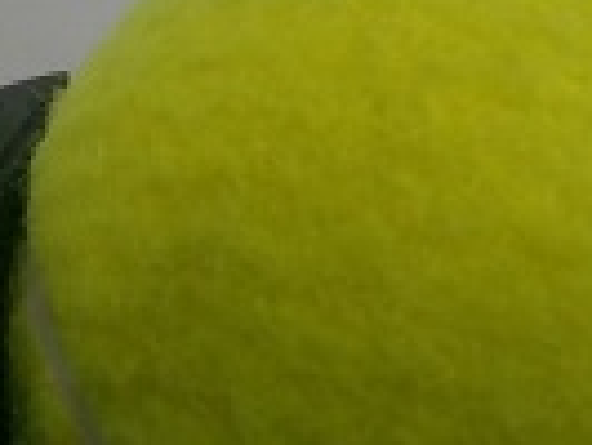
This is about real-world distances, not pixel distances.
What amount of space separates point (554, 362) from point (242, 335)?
1.7cm

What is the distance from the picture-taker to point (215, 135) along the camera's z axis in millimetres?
55

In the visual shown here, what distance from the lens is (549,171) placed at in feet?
0.171

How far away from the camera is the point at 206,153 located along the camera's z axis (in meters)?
0.055

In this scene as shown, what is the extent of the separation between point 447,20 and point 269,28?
1.0cm

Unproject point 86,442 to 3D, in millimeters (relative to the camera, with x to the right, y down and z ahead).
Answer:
(-13, 14, 62)

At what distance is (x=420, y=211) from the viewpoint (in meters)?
0.052

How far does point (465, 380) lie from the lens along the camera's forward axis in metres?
0.053

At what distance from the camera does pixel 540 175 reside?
0.171 feet

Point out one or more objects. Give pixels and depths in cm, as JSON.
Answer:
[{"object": "tennis ball", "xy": [442, 282], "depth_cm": 5.2}]

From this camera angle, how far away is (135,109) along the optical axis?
58 mm

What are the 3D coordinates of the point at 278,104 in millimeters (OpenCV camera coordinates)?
(-1, -7, 54)

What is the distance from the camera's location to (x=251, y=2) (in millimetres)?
57
